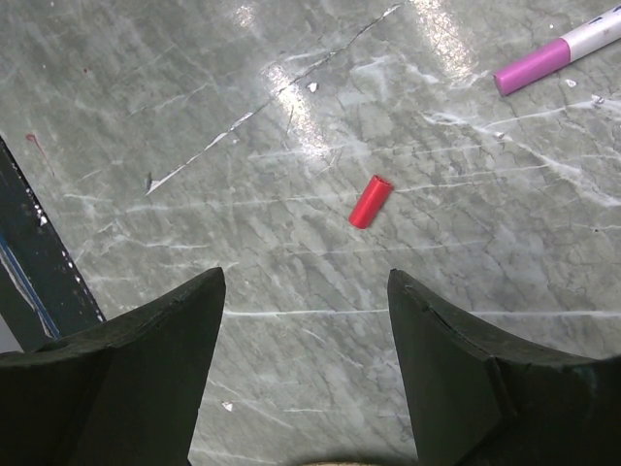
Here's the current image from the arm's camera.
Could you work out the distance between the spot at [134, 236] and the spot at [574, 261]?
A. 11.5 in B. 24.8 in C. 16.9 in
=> A
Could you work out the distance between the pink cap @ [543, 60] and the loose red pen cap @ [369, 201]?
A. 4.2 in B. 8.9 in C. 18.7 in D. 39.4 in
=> A
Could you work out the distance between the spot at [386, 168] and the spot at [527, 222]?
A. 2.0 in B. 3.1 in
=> B
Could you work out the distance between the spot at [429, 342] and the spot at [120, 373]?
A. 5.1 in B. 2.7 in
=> B
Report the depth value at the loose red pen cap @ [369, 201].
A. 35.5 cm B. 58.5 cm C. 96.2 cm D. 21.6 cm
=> D
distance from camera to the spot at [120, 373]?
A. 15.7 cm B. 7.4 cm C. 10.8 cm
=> B
